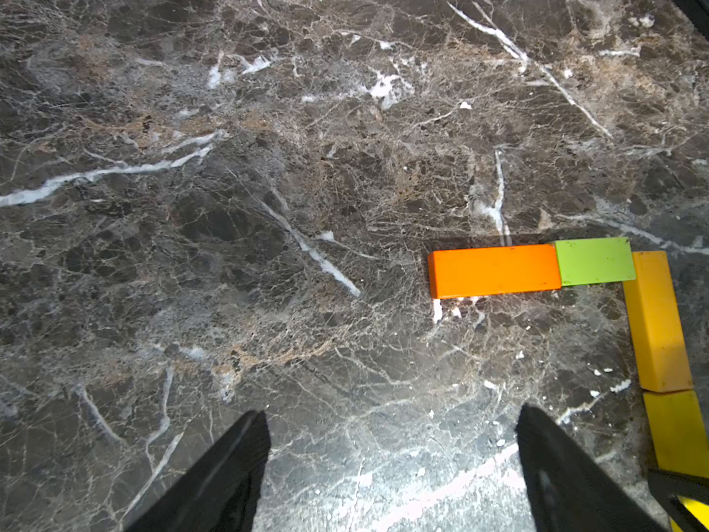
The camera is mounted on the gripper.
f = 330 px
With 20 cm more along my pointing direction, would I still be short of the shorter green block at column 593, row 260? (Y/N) N.
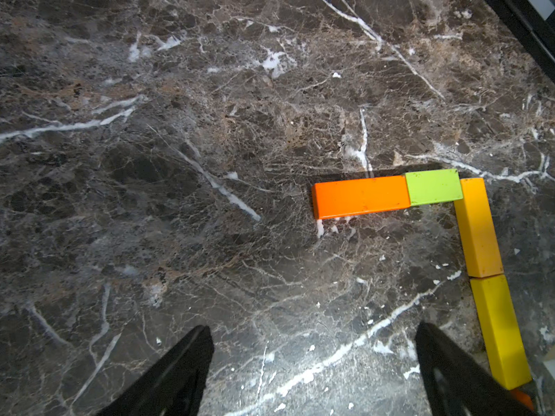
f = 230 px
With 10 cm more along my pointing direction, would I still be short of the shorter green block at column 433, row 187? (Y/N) Y.
